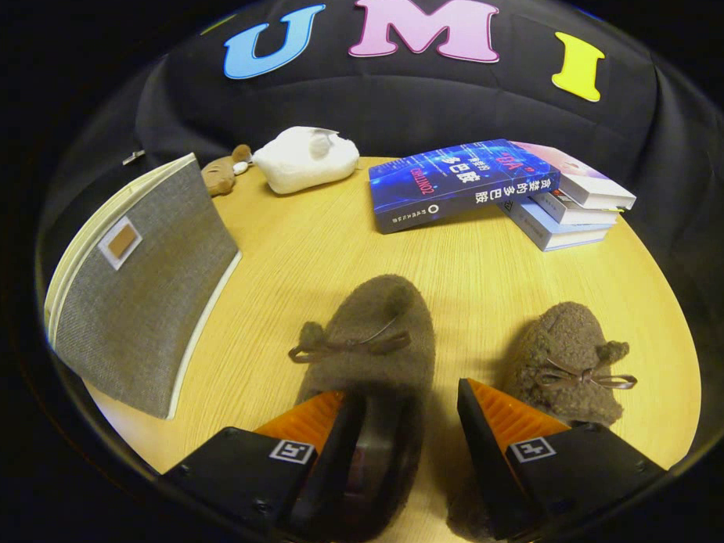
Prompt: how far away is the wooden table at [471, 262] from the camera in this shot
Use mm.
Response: 276 millimetres

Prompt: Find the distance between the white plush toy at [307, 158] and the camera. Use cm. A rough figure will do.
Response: 39 centimetres

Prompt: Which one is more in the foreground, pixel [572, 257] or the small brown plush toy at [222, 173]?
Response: Pixel [572, 257]

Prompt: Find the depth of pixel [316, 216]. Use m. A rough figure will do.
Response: 0.39 metres

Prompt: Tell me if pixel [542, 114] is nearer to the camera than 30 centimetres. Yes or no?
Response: No

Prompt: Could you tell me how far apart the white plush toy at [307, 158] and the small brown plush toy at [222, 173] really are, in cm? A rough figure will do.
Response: 32 centimetres

